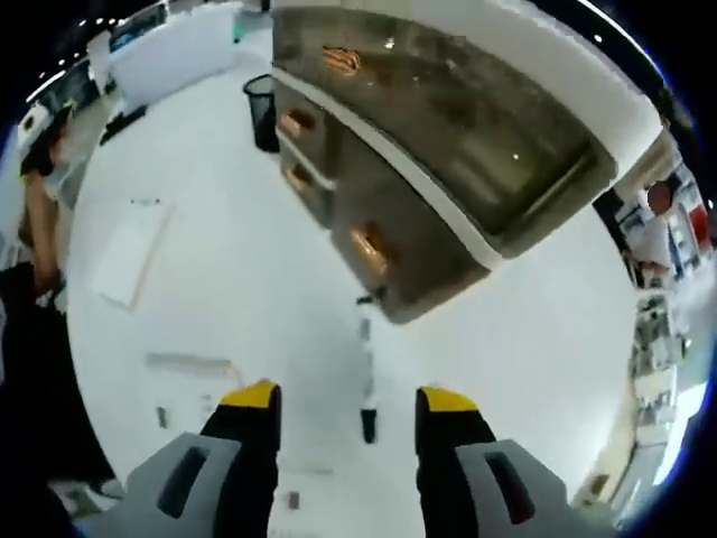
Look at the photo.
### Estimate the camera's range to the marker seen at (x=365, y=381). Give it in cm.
19 centimetres

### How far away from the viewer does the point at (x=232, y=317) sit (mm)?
194 millimetres

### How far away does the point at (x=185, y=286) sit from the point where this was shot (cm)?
20 centimetres

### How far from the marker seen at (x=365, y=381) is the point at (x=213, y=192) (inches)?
11 inches

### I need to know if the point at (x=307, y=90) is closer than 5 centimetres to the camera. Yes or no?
No

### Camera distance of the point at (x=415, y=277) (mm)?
139 millimetres

